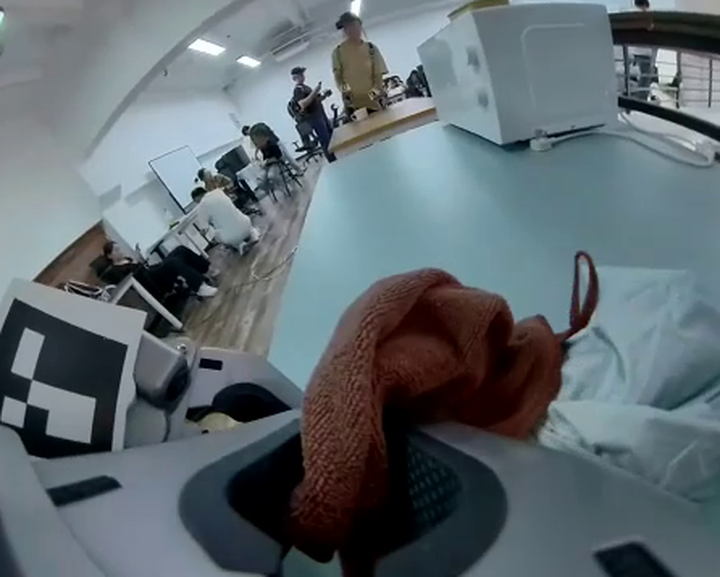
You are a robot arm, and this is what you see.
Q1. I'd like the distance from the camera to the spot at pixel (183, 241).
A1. about 112 in

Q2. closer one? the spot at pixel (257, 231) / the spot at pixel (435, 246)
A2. the spot at pixel (435, 246)

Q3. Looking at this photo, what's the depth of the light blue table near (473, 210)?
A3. about 12 in

